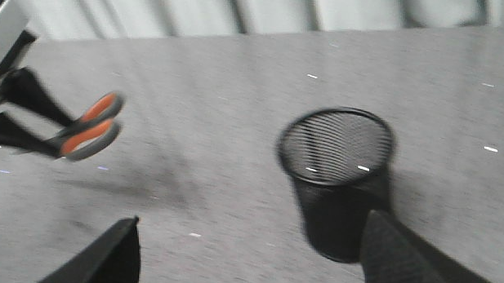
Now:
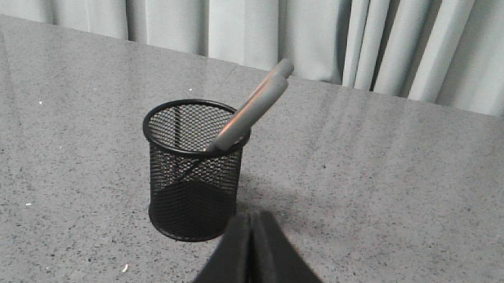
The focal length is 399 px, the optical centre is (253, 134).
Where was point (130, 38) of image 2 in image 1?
[242, 31]
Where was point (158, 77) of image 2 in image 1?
[277, 70]
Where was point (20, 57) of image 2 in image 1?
[154, 80]
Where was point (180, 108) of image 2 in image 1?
[311, 123]
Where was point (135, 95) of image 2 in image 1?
[260, 96]
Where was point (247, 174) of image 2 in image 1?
[396, 170]
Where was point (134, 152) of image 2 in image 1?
[274, 164]
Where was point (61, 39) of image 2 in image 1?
[183, 51]
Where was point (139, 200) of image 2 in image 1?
[291, 218]
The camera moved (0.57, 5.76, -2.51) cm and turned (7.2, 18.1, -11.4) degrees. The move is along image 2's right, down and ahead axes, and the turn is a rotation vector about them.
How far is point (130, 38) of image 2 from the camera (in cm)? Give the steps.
Same point in image 1: (242, 31)
Lens distortion: small
Corrected for the turn = (242, 31) rotated by (-7.2, -18.1, 11.4) degrees = (130, 66)
Parallax in y = 66 - 38 = 28 px
Pixels from centre = 66 - 134 = -68 px
Depth = (focal length · move down - pixels from centre · move ahead) / parallax = (399 · 5.76 - (-68) · (-2.51)) / 28 = (2298.24 - 170.68) / 28 = 2127.56 / 28 = 76.0 cm
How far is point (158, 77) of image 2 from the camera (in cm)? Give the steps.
Same point in image 1: (277, 70)
Lens distortion: small
Corrected for the turn = (277, 70) rotated by (-7.2, -18.1, 11.4) degrees = (157, 113)
Parallax in y = 113 - 77 = 36 px
Pixels from centre = 113 - 134 = -21 px
Depth = (focal length · move down - pixels from centre · move ahead) / parallax = (399 · 5.76 - (-21) · (-2.51)) / 36 = (2298.24 - 52.71) / 36 = 2245.53 / 36 = 62.4 cm
